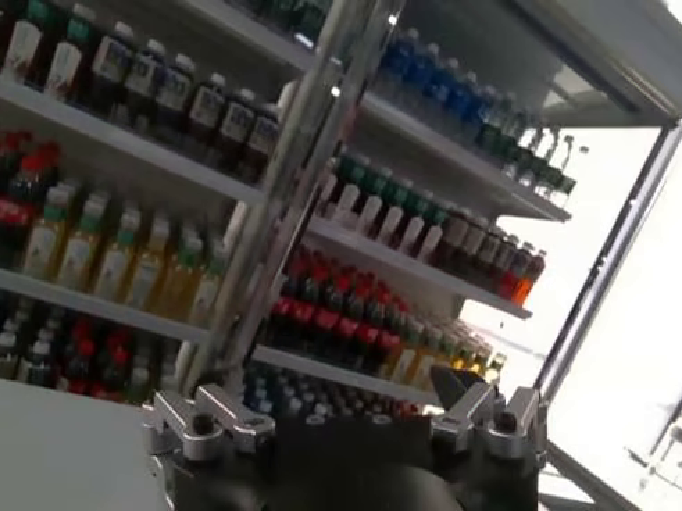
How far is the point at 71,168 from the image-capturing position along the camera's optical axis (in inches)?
46.49

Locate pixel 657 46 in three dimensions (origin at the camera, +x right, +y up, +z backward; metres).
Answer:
(0.837, 0.553, -1.271)

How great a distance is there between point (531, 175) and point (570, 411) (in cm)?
173.1

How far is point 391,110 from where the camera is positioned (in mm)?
1190

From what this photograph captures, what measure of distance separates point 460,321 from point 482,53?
0.937 metres

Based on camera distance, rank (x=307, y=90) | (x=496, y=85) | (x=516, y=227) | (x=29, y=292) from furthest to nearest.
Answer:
1. (x=516, y=227)
2. (x=496, y=85)
3. (x=307, y=90)
4. (x=29, y=292)

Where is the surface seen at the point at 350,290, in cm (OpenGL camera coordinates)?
(2.5, -9.8, -127.6)

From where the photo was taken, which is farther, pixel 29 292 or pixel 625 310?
pixel 625 310

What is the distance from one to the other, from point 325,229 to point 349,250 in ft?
1.385

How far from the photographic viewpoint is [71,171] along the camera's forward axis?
1.182 meters

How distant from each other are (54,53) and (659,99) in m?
1.532

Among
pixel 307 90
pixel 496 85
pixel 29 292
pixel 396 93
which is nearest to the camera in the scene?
pixel 29 292

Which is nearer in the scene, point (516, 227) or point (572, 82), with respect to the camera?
point (572, 82)

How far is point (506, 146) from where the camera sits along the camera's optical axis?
4.599ft

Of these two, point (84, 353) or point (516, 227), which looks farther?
point (516, 227)

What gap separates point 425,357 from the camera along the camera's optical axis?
1381 mm

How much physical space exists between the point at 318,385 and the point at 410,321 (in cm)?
35.9

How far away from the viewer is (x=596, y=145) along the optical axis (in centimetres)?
200.5

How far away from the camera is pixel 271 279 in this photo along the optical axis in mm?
1003

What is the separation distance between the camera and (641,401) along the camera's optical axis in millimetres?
2827

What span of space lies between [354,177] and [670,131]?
0.979 metres

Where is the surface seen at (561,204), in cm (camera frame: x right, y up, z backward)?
(72.5, 16.6, -155.7)

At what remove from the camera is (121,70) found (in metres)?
0.933
